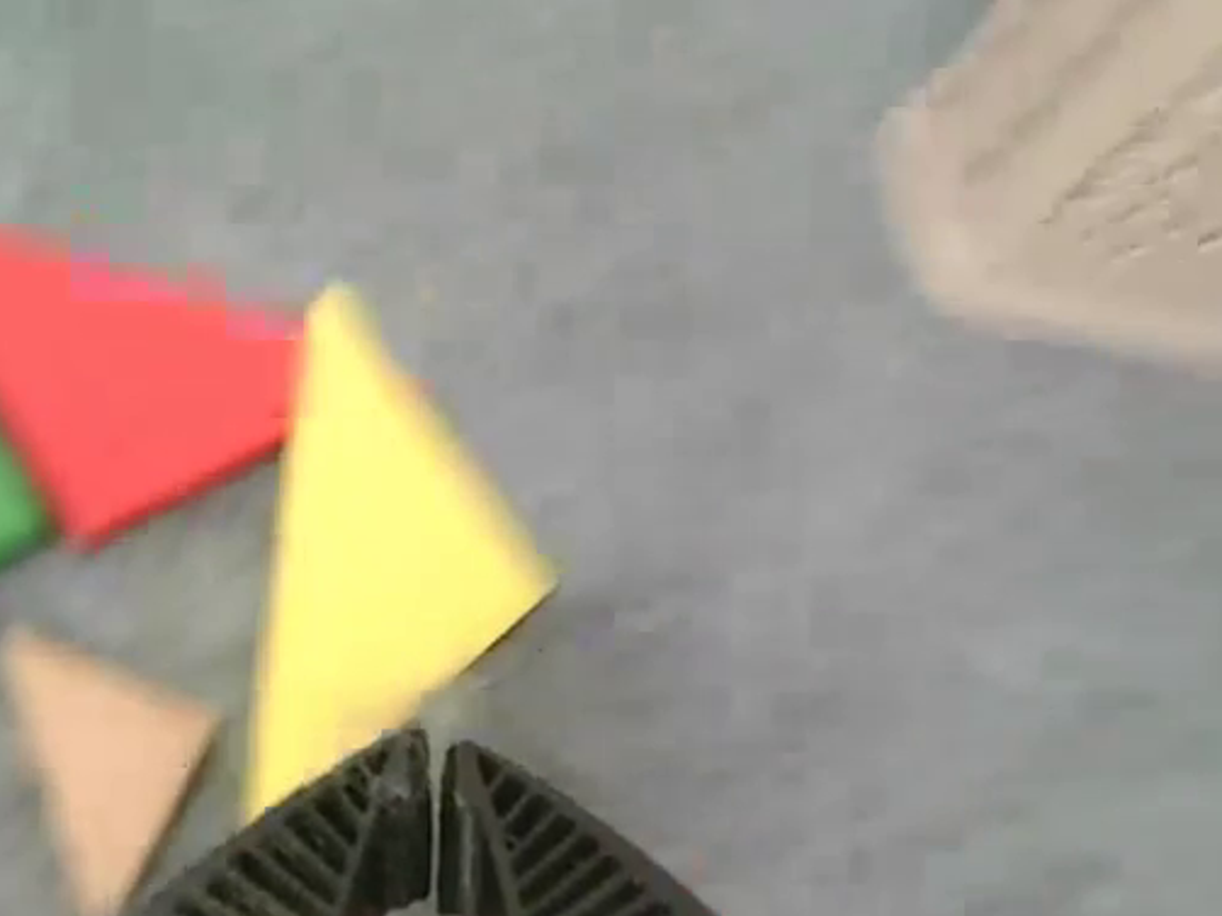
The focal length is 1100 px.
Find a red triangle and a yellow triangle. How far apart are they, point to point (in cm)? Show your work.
Red triangle: at (139, 389), depth ≈ 18.4 cm
Yellow triangle: at (404, 562), depth ≈ 18.9 cm
Gap in the image plane ≈ 5.2 cm
Depth gap = 18.9 - 18.4 = 0.5 cm
Distance = √(gap in the image plane² + depth gap²) = √(5.2² + 0.5²) = 5.2 cm
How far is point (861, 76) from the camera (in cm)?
28.4
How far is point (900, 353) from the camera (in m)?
0.251
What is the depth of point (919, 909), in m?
0.201
